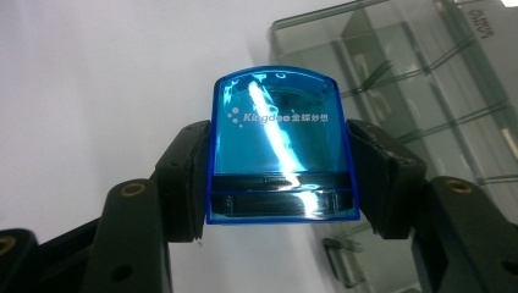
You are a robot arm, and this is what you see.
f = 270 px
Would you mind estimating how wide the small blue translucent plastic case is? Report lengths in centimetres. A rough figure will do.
roughly 5 cm

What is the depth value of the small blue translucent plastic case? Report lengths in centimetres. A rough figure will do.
roughly 9 cm

